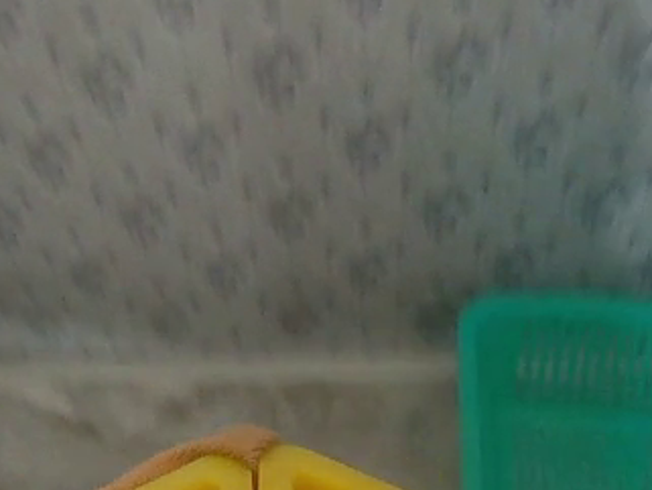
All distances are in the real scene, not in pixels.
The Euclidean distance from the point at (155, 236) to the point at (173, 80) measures 152 mm.
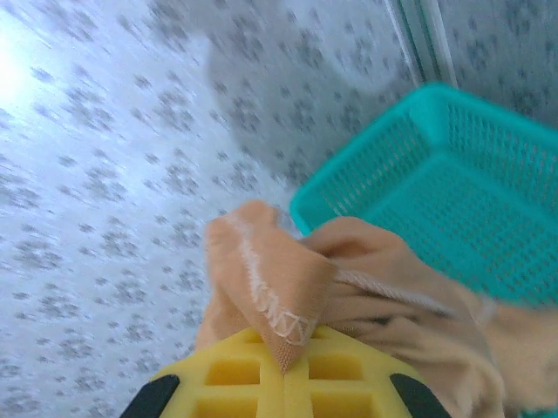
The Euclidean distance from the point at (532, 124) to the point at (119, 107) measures 426 mm.
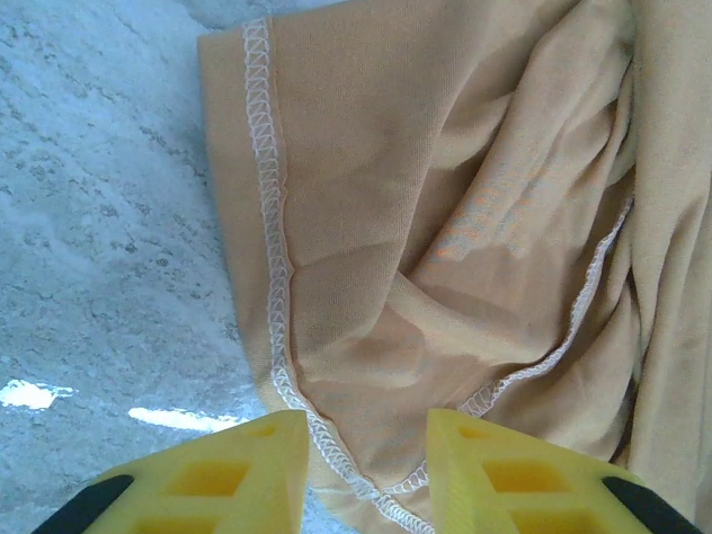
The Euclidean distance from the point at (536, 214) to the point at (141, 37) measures 126 mm.
